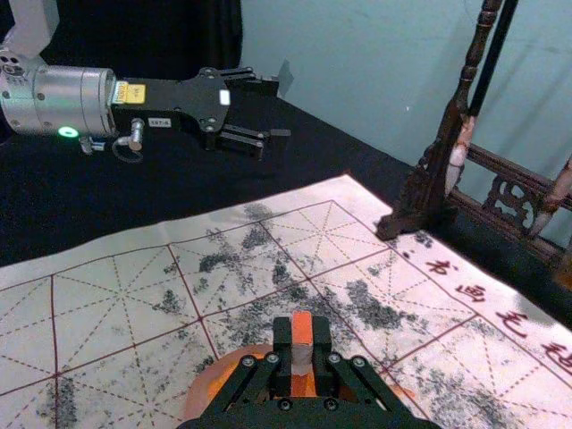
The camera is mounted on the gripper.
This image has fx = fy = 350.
Give the range difference of pixel (294,234) relative to pixel (381,392). -> 246 millimetres.
Give the range difference of pixel (332,106) relative to pixel (269,169). -> 145 millimetres.
Give the range difference of pixel (298,90) relative to pixel (47,79). -> 442 millimetres.
If you stretched a string from pixel (294,234) straight to pixel (407,54), how long would it be? -> 304 millimetres.
depth of pixel (407,54) -> 473 millimetres.
I need the actual distance from pixel (332,106) to pixel (47,79), not the on-screen one. -> 460 millimetres.
Quick check: how far is pixel (381,392) from pixel (269,169)? -> 389 millimetres.
